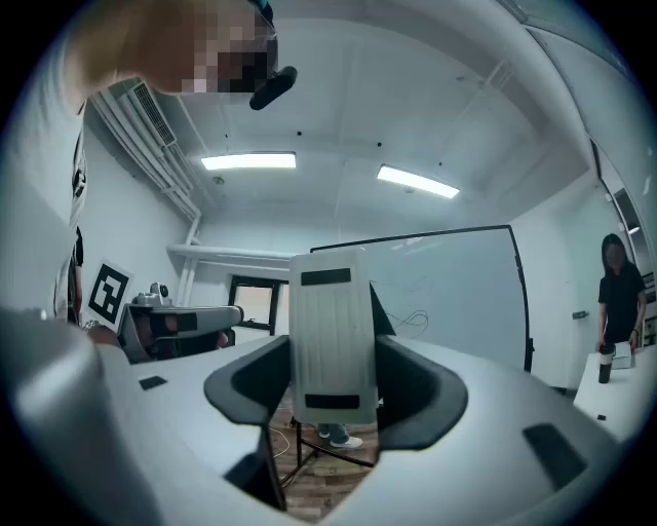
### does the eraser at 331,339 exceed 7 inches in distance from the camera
No

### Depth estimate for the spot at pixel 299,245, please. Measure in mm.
2628

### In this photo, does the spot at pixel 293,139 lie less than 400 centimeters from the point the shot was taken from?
Yes

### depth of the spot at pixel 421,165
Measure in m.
1.967

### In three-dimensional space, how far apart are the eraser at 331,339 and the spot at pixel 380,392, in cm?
4.5

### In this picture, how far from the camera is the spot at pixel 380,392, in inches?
2.9

